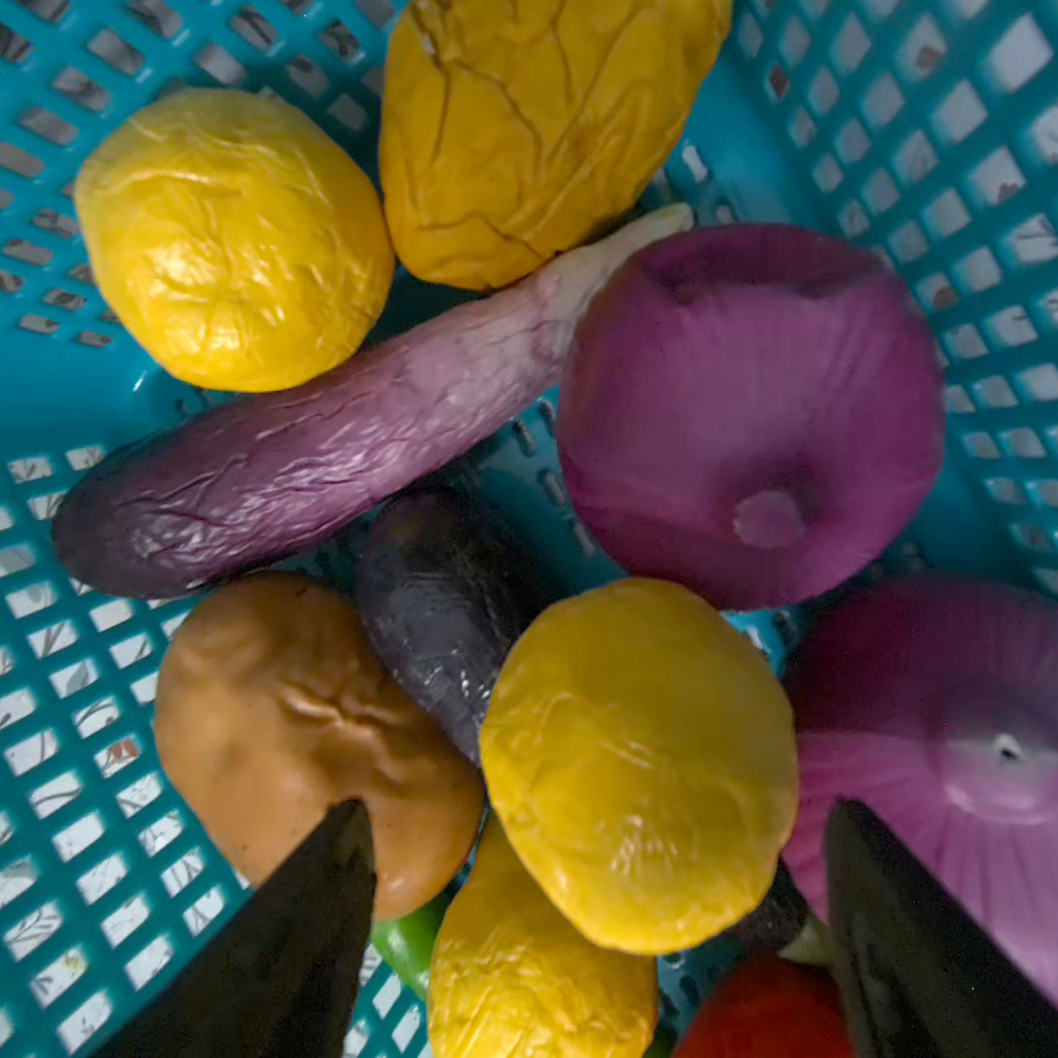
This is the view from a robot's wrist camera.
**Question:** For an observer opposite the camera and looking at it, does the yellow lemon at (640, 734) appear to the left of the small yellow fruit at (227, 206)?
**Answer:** yes

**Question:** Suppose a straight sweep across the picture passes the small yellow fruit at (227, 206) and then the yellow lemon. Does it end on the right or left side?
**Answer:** right

